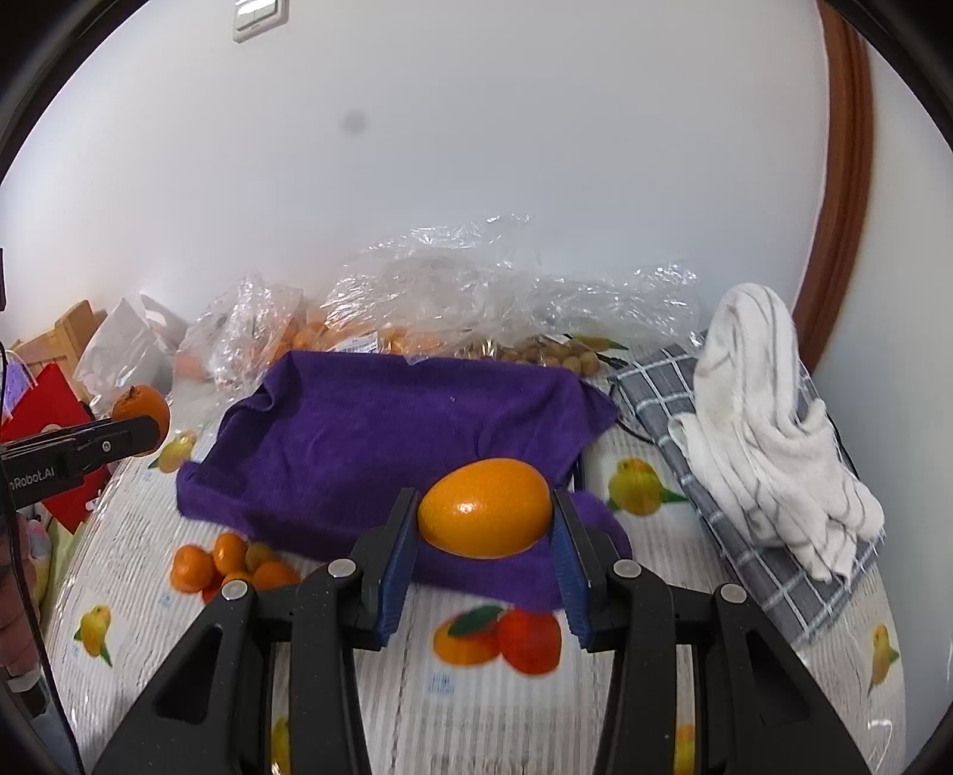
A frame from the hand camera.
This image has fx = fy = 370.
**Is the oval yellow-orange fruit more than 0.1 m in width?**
No.

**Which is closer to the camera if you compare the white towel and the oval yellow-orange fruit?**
That's the oval yellow-orange fruit.

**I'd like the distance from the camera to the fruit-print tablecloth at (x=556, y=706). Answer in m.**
That's 0.168 m.

